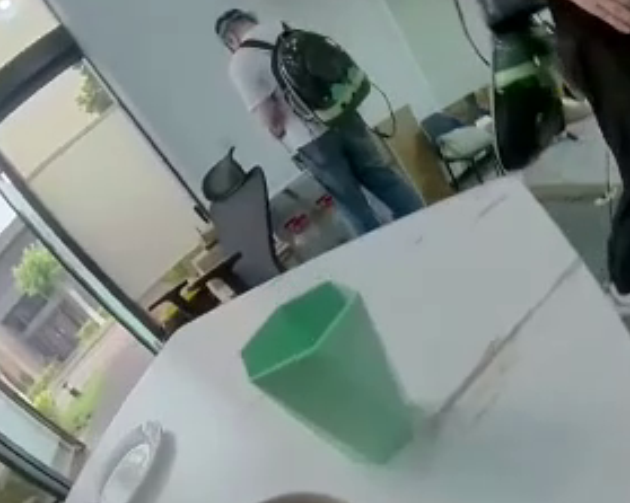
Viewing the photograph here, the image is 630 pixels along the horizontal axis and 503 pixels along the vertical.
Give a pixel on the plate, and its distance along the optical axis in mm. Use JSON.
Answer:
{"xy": [120, 474], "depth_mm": 346}

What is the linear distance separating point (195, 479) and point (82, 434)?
3.568 meters

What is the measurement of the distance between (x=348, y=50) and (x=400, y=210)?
179.7 centimetres

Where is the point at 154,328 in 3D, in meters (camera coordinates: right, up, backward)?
(-1.275, -0.540, -2.611)

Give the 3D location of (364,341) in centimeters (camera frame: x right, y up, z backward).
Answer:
(2.2, -4.0, -15.0)

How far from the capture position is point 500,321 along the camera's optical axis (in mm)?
208

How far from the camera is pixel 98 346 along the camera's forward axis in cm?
282.3

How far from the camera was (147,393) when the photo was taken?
516mm

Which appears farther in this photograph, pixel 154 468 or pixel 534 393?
pixel 154 468

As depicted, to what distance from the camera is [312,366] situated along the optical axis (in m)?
0.135

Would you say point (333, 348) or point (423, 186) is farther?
point (423, 186)

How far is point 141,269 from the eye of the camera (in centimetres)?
263.3

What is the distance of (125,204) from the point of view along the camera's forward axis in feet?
8.535

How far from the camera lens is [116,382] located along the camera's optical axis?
2.834m

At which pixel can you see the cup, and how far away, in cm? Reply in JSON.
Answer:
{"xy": [330, 375], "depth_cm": 13.8}

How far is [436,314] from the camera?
255mm

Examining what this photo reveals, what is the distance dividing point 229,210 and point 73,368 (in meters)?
2.333

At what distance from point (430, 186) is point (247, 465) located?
329.8 centimetres

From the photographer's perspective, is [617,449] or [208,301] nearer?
[617,449]
